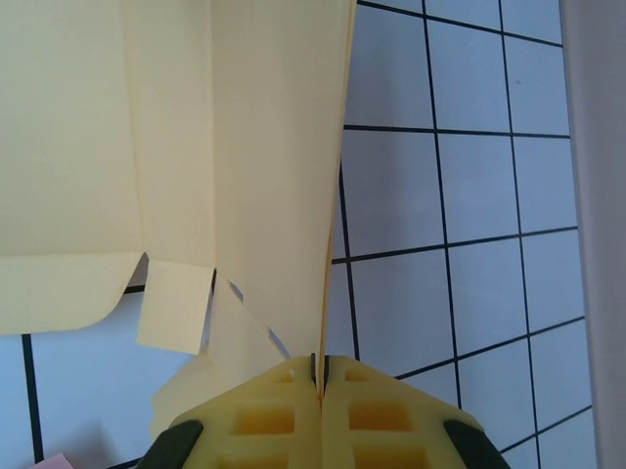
- the spot at pixel [508, 401] distance from viewpoint: 365 millimeters.
- the spot at pixel [49, 358] distance from viewpoint: 204 millimeters.
- the spot at pixel [45, 348] z distance from camera: 204 millimeters.
- viewer distance to the spot at pixel [48, 413]: 204 millimeters.
- the spot at pixel [530, 69] depth: 393 millimeters.
- real distance the spot at pixel [45, 348] to the spot at pixel [530, 69]: 473 millimeters.
- the spot at pixel [605, 189] depth value: 424 millimeters.
